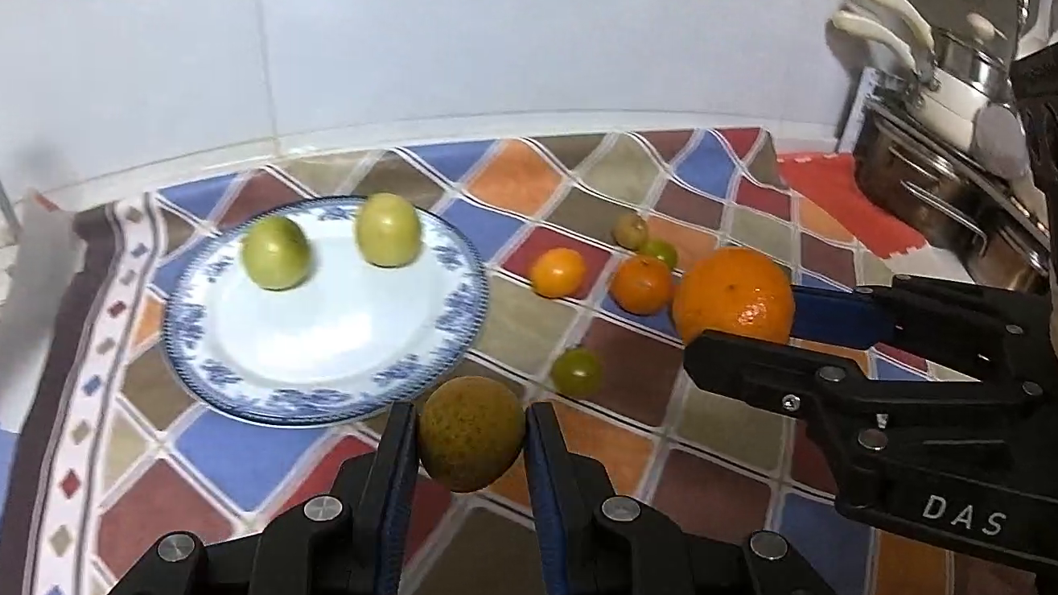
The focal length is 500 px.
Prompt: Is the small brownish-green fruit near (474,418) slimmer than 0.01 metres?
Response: no

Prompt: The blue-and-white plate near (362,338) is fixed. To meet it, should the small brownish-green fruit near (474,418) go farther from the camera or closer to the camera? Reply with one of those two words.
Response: farther

